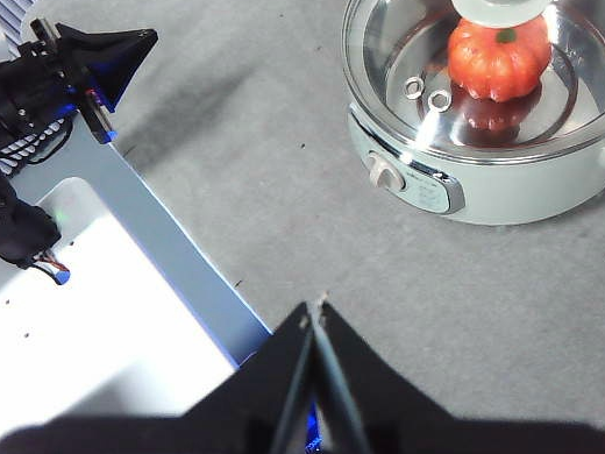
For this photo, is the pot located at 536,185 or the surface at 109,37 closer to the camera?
pot located at 536,185
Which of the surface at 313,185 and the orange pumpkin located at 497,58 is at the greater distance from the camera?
surface at 313,185
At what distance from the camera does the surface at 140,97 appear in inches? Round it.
25
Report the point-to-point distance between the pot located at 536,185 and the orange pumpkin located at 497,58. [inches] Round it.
4
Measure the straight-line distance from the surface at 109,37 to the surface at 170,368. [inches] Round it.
12
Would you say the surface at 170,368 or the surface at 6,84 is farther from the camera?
surface at 170,368
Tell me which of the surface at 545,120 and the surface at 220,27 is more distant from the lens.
surface at 220,27
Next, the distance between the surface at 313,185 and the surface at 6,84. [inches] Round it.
11
